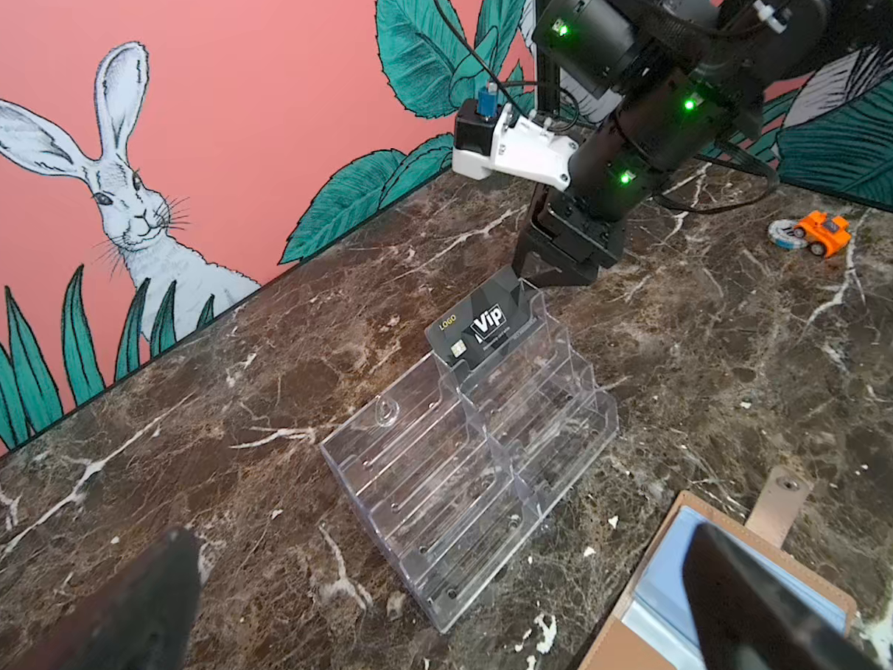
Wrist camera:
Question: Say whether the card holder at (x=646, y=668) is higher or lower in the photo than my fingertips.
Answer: lower

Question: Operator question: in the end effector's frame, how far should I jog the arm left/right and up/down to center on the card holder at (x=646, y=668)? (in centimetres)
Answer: right: 12.1 cm, down: 23.5 cm

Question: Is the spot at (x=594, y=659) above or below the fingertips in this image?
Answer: below

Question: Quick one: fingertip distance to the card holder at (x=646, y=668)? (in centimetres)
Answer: ~28.1 cm

